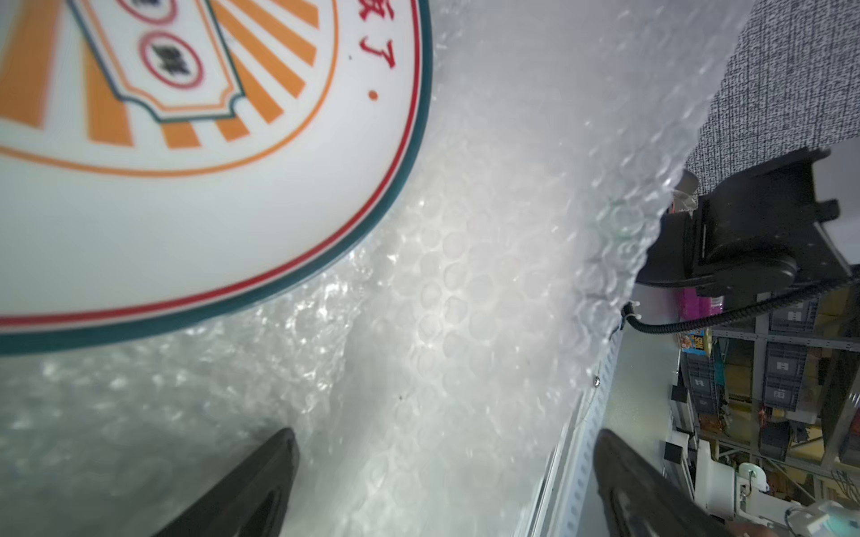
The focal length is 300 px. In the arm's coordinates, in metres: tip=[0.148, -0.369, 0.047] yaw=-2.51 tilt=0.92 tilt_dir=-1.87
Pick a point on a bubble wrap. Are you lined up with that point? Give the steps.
Bubble wrap: at (374, 386)
Going straight down, the gripper lands at: (385, 414)
Error right in the image ≈ -0.004 m
Error up in the image ≈ 0.010 m
Image right, in the arm's axes = (cos(yaw), sin(yaw)) = (cos(-2.51), sin(-2.51)) = (-0.807, -0.590)
Image up, in the arm's axes = (-sin(yaw), cos(yaw)) = (0.590, -0.807)
Move = error right * image right + error up * image up = -0.004 * (-0.807, -0.590) + 0.010 * (0.590, -0.807) = (0.009, -0.006) m
Target = tip + move = (0.148, -0.369) + (0.009, -0.006) = (0.157, -0.375) m
Length of the move = sqrt(0.009^2 + (-0.006)^2) = 0.011 m
Lined up (within 0.02 m)? 0.011 < 0.02, so yes
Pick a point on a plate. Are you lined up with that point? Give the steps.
Plate: at (210, 131)
Going straight down, the gripper lands at: (385, 414)
Error right in the image ≈ -0.055 m
Error up in the image ≈ 0.082 m
Image right, in the arm's axes = (cos(yaw), sin(yaw)) = (cos(-2.51), sin(-2.51)) = (-0.807, -0.590)
Image up, in the arm's axes = (-sin(yaw), cos(yaw)) = (0.590, -0.807)
Move = error right * image right + error up * image up = -0.055 * (-0.807, -0.590) + 0.082 * (0.590, -0.807) = (0.093, -0.034) m
Target = tip + move = (0.148, -0.369) + (0.093, -0.034) = (0.241, -0.403) m
Length of the move = sqrt(0.093^2 + (-0.034)^2) = 0.099 m
Lined up (within 0.02 m)? 0.099 >= 0.02, so no
